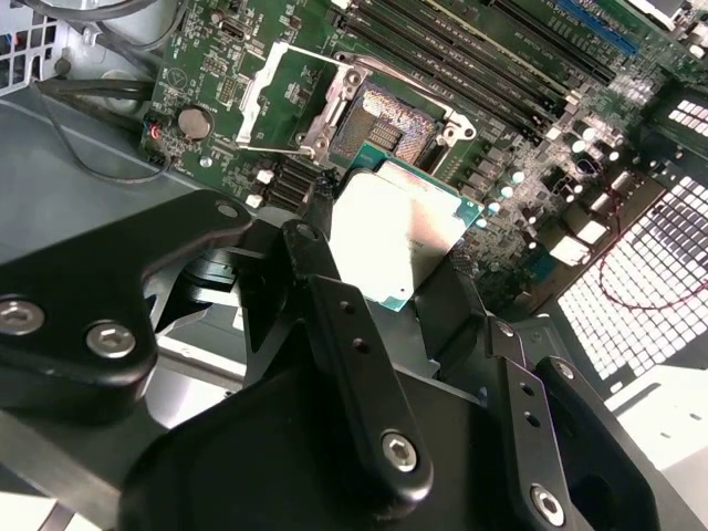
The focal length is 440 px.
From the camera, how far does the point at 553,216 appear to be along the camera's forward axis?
31.7 centimetres

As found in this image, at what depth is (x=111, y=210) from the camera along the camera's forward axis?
0.812 feet

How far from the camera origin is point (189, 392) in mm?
376

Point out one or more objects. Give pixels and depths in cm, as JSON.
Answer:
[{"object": "cpu cover", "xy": [279, 97], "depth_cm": 27.7}]

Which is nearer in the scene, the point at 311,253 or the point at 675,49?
the point at 311,253

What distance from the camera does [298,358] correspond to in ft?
0.29

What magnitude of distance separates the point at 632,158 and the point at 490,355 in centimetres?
25.0

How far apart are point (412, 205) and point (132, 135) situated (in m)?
0.25

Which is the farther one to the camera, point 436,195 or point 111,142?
point 111,142

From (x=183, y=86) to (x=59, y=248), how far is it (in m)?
0.23

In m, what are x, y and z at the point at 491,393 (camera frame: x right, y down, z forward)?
(0.030, 0.028, 0.095)

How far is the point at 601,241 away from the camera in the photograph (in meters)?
0.30

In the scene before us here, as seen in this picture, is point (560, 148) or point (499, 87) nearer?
point (499, 87)

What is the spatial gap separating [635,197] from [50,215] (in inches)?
13.71

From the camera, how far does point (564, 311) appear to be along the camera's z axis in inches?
12.07

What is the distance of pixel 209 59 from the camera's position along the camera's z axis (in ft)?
0.87

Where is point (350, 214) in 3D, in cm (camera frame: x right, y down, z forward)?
(-0.1, -1.6, 14.7)

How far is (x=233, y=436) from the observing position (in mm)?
63
